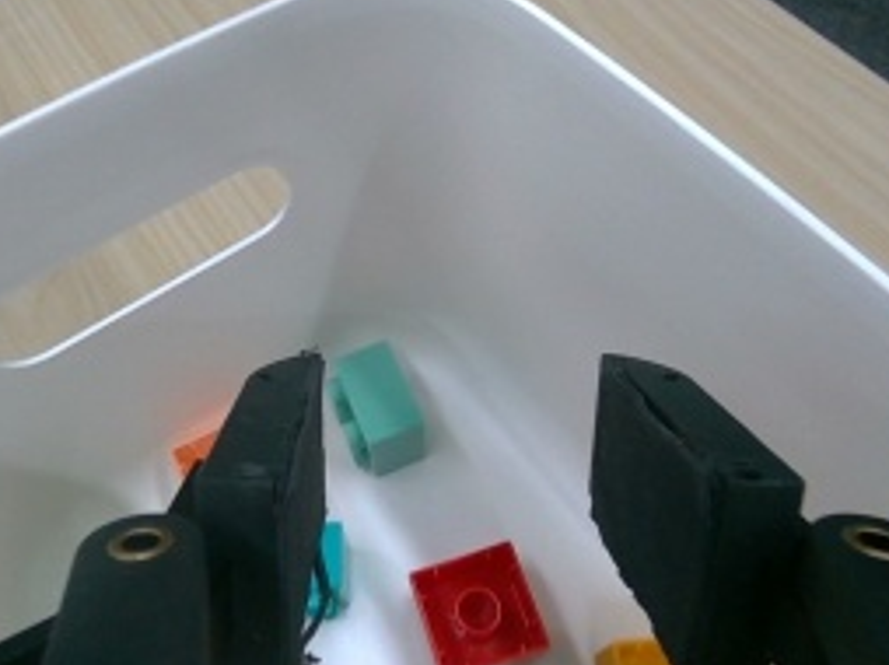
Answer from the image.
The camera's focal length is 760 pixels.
Cropping away the lower part of the picture bit by bit, which of the mint brick at pixel (379,404) or the red brick at pixel (484,614) is the last to remain?
(A) the red brick (B) the mint brick

(B)

If you crop this photo from the top edge downward, is the mint brick at pixel (379,404) the last of the two to be cut away, compared with the red brick at pixel (484,614)?
(A) no (B) yes

(A)

